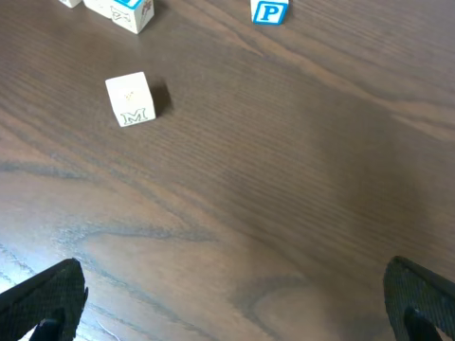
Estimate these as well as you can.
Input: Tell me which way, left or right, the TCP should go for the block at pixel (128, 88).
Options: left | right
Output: left
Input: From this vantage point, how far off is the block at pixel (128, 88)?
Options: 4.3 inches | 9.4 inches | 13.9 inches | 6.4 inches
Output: 9.4 inches
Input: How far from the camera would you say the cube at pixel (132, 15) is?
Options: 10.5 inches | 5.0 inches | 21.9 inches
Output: 10.5 inches
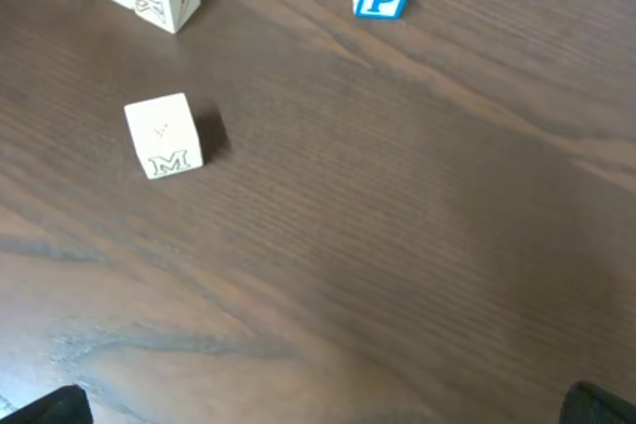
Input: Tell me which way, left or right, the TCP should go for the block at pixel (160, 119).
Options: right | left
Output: left
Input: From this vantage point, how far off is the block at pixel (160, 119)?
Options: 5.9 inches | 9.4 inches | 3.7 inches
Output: 9.4 inches
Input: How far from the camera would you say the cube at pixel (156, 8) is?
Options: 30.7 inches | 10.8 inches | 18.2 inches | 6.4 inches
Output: 10.8 inches
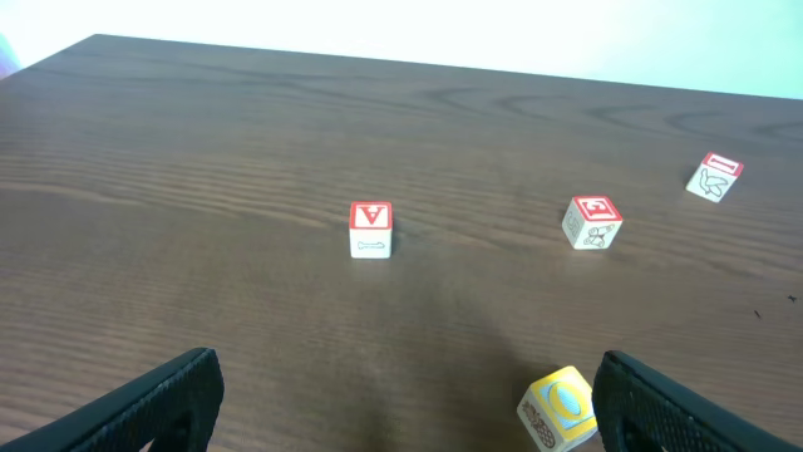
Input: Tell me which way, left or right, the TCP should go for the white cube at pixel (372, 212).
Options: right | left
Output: left
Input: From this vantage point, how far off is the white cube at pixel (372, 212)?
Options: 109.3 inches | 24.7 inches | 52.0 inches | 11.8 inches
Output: 11.8 inches
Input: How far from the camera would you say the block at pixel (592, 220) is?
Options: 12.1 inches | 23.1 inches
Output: 12.1 inches
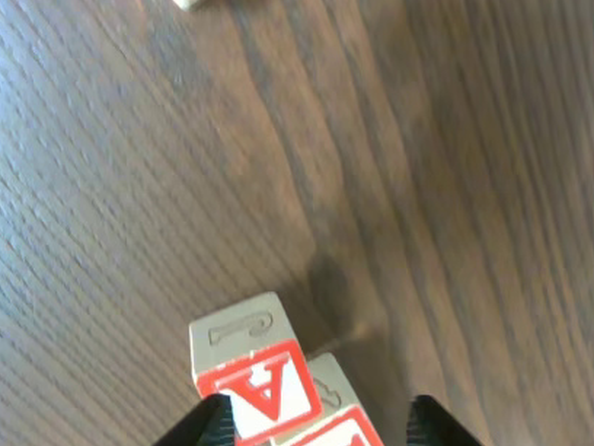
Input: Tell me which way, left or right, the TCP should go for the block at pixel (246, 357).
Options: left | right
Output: left
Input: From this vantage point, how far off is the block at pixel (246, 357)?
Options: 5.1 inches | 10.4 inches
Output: 5.1 inches
